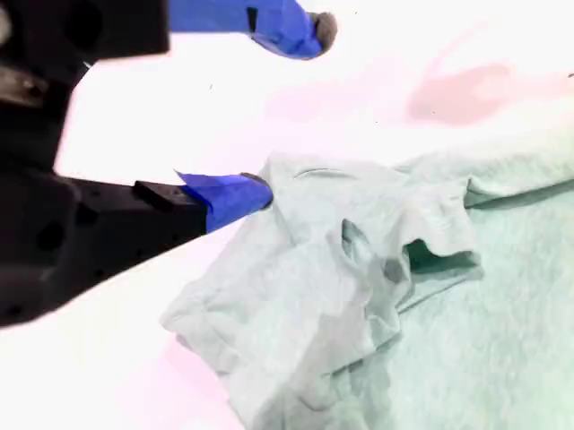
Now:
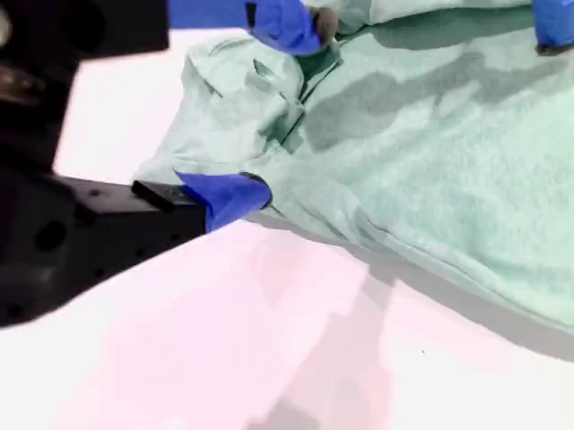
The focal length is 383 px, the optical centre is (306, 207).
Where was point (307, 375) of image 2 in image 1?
out of view
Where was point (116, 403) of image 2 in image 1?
out of view
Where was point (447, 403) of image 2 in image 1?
out of view
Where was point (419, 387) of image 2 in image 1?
out of view
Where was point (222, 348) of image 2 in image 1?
out of view
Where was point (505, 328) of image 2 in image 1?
out of view
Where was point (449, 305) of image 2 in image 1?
out of view
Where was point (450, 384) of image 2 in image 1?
out of view
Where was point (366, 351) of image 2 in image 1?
out of view
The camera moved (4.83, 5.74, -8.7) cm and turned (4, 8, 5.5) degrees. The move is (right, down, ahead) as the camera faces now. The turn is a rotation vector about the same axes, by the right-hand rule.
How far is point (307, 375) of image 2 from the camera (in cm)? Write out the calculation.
In image 1: out of view, so can't triangulate
Estimated depth ≈ 15.9 cm
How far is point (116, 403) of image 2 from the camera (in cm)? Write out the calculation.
In image 1: out of view, so can't triangulate
Estimated depth ≈ 21.8 cm
